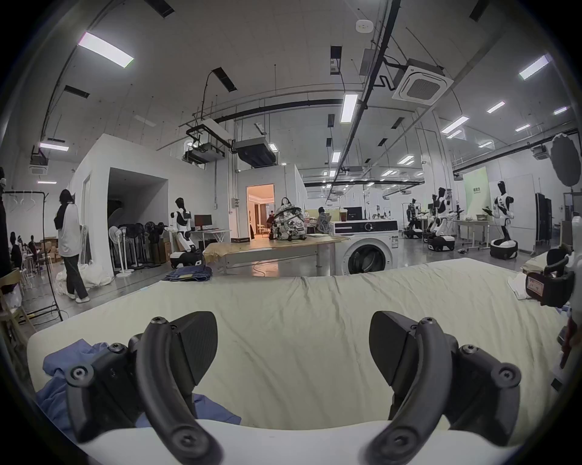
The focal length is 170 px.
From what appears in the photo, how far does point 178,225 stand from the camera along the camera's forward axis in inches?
127.34

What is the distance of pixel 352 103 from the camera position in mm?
2978

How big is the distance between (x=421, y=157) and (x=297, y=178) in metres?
5.33

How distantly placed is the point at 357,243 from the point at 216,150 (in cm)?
586.4

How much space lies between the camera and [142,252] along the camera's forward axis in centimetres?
353.5

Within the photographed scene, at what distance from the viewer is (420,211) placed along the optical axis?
5.52 meters

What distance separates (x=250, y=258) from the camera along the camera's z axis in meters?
1.00

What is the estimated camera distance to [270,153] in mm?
5649

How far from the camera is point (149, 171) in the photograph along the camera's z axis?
3.40 metres

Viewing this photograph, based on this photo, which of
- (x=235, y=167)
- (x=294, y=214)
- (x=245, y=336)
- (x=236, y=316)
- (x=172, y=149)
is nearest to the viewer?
(x=245, y=336)

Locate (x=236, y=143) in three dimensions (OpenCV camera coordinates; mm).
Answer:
(-1806, -2959, 5005)

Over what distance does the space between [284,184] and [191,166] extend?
349.0 centimetres

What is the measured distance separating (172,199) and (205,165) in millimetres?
2314

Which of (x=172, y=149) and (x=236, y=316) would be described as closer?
(x=236, y=316)

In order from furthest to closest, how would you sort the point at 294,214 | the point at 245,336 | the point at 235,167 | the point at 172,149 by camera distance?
the point at 235,167
the point at 172,149
the point at 294,214
the point at 245,336

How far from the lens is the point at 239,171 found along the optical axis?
6.62 m

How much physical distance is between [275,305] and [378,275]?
1.833ft

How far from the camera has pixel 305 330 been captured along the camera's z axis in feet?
1.43

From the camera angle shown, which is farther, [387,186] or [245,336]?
[387,186]

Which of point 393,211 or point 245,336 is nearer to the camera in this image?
point 245,336

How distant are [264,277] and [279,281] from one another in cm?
11.7

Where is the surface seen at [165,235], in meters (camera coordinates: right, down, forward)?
(-3.612, 0.061, 4.101)

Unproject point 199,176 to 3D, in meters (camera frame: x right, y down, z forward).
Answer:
(-3.280, -2.037, 5.444)
